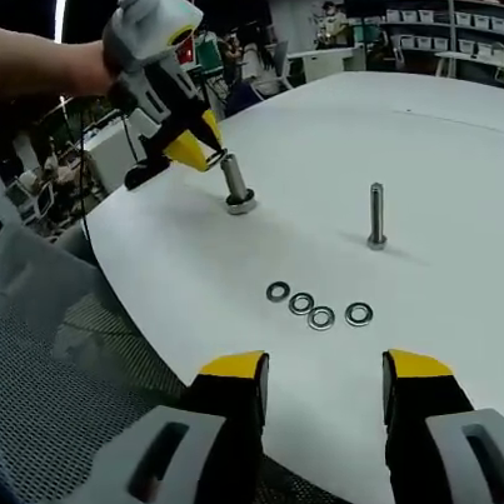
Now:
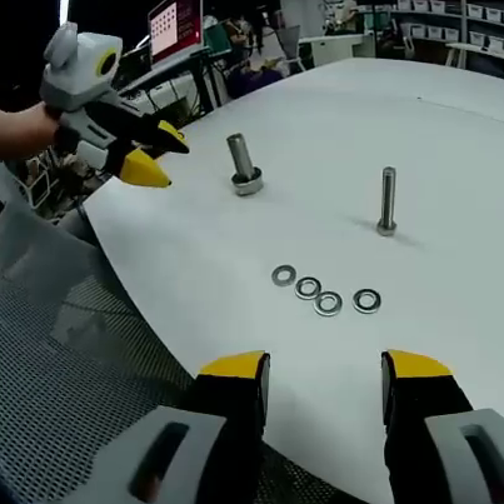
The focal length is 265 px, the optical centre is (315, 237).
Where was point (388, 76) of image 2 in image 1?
[378, 90]
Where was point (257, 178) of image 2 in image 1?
[250, 198]
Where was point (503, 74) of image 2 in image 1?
[493, 81]
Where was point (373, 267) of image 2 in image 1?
[365, 281]
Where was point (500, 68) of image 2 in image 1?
[490, 74]
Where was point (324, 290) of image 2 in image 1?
[317, 305]
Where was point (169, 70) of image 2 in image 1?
hidden
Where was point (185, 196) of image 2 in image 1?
[181, 216]
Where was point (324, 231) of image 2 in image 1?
[317, 248]
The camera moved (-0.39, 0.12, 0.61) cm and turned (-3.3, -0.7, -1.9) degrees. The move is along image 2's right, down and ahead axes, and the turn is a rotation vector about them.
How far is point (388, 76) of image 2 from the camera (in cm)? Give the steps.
Same point in image 1: (378, 90)
Lens distortion: too large to triangulate
Depth by eye: about 64.5 cm
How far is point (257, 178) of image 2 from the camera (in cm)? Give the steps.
Same point in image 1: (250, 198)
Lens distortion: small
Without the rotation = (250, 198) rotated by (3.3, 0.7, 1.9) degrees = (254, 180)
Shift in x = 254 - 257 = -3 px, too small to triangulate
Depth by eye: about 28.8 cm
